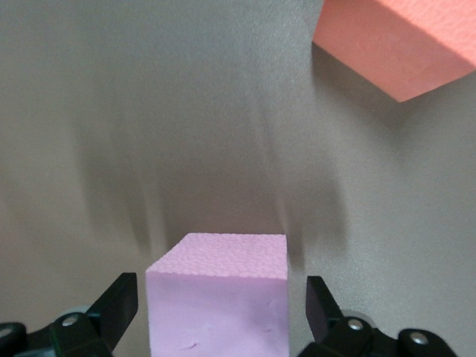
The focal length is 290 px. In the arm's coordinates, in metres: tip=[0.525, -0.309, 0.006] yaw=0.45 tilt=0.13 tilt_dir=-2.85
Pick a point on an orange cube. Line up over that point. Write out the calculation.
Orange cube: at (390, 42)
Going straight down, the gripper lands at: (222, 290)
Offset right in the picture ≈ 0.078 m
Offset up in the picture ≈ 0.119 m
Picture right, in the arm's axes = (cos(yaw), sin(yaw)) = (cos(0.45), sin(0.45)) = (0.900, 0.435)
Picture up, in the arm's axes = (-sin(yaw), cos(yaw)) = (-0.435, 0.900)
Move = offset right × picture right + offset up × picture up = 0.078 × (0.900, 0.435) + 0.119 × (-0.435, 0.900) = (0.018, 0.141) m
New position = tip + move = (0.525, -0.309) + (0.018, 0.141) = (0.543, -0.168) m
Length of the move = √(0.018² + 0.141²) = 0.142 m
Lined up before the move (within 0.02 m)? 0.142 ≥ 0.02, so no
